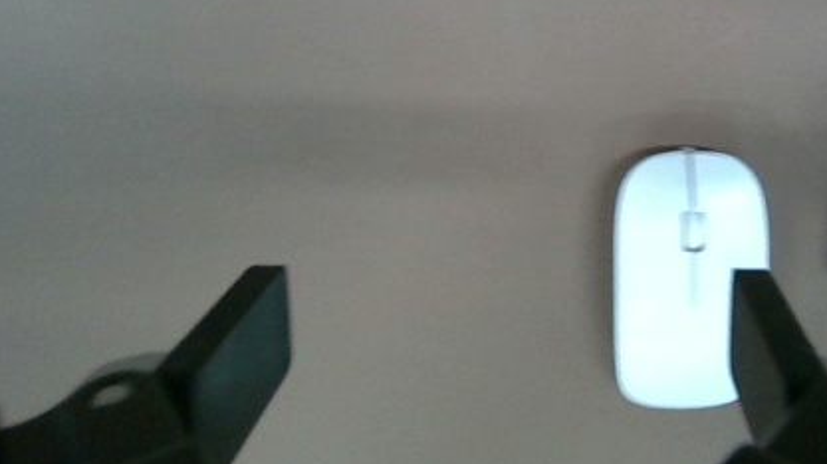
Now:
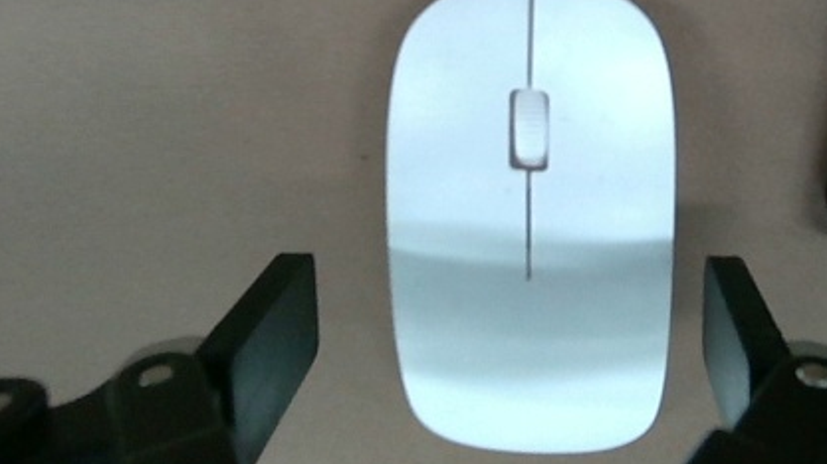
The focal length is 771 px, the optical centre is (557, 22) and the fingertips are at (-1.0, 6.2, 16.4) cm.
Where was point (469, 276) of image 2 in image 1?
[659, 307]
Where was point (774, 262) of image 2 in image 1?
[813, 293]
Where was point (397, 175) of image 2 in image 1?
[620, 255]
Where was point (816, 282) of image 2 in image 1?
out of view
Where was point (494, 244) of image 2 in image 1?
[673, 292]
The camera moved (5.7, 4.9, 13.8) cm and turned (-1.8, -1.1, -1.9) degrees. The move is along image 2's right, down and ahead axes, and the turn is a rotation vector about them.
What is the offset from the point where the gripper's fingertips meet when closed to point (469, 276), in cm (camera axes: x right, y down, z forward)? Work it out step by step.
Same point in image 1: (659, 307)
Lens distortion: small
Corrected for the turn = (659, 307) rotated by (1.8, 1.1, 1.9) degrees = (664, 284)
Disparity in x = 664 - 469 = 195 px
Pixels from centre = 664 - 557 = 107 px
Depth = (focal length * move right - pixels from centre * move ahead) / disparity = (771 * 5.7 - 107 * 13.8) / 195 = (4394.7 - 1476.6) / 195 = 2918.1 / 195 = 15.0 cm
Right of the camera = (x - centre x) * depth / focal length = (469 - 557) * 15.0 / 771 = -1.7 cm
Down from the camera = (y - centre y) * depth / focal length = (276 - 22) * 15.0 / 771 = 4.9 cm
Offset = (right, down, depth) - fingertips = (-1.7, 4.9, 15.0) - (-1.0, 6.2, 16.4) = (-0.7, -1.3, -1.4) cm
Would closing now pinch that exact spot? maybe
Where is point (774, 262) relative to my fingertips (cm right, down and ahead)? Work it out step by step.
Same point in image 1: (813, 293)
Lens distortion: small
Corrected for the turn = (813, 293) rotated by (1.8, 1.1, 1.9) degrees = (818, 276)
Disparity in x = 818 - 774 = 44 px
Pixels from centre = 818 - 557 = 261 px
Depth = (focal length * move right - pixels from centre * move ahead) / disparity = (771 * 5.7 - 261 * 13.8) / 44 = (4394.7 - 3601.8) / 44 = 792.9 / 44 = 18.0 cm
Right of the camera = (x - centre x) * depth / focal length = (774 - 557) * 18.0 / 771 = 5.1 cm
Down from the camera = (y - centre y) * depth / focal length = (262 - 22) * 18.0 / 771 = 5.6 cm
Offset = (right, down, depth) - fingertips = (5.1, 5.6, 18.0) - (-1.0, 6.2, 16.4) = (6.1, -0.6, 1.6) cm
Would closing now pinch that exact spot? no
